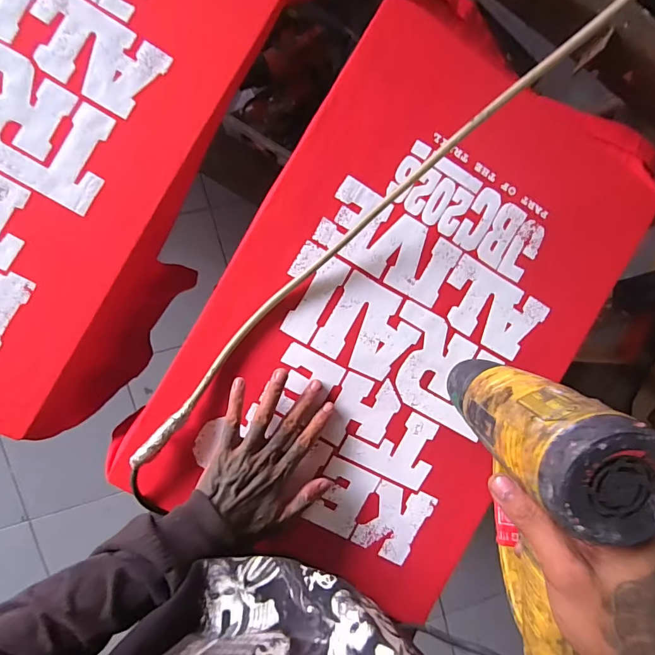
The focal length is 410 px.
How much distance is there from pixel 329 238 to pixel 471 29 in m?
0.29

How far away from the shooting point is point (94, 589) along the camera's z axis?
31.7 centimetres

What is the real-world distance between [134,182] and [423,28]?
0.35m

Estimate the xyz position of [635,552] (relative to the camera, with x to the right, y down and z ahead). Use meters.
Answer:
(0.178, 0.130, 0.227)

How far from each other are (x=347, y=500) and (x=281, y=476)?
0.10 m

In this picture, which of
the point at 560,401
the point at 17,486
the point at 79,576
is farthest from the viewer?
the point at 17,486

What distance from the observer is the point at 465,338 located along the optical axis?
18.63 inches

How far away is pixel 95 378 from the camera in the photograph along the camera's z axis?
1.589 feet

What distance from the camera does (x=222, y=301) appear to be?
44.2 cm

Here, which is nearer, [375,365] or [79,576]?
[79,576]

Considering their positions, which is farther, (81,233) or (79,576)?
(81,233)

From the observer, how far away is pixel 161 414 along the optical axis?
1.378ft

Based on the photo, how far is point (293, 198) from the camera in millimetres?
444

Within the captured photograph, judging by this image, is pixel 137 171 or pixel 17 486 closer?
pixel 137 171

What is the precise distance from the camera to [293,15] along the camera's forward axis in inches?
34.02

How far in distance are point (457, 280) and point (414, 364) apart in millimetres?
108

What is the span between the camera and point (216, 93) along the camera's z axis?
428 millimetres

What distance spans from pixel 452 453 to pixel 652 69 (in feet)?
1.58

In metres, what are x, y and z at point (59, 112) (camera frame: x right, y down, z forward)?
(-0.258, -0.206, 0.406)

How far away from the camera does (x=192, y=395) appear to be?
0.42 meters

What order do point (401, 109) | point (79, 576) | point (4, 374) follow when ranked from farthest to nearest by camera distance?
point (401, 109) > point (4, 374) > point (79, 576)

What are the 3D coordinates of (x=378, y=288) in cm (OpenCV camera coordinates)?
(5.7, -4.2, 45.9)

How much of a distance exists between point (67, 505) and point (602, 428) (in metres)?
1.52
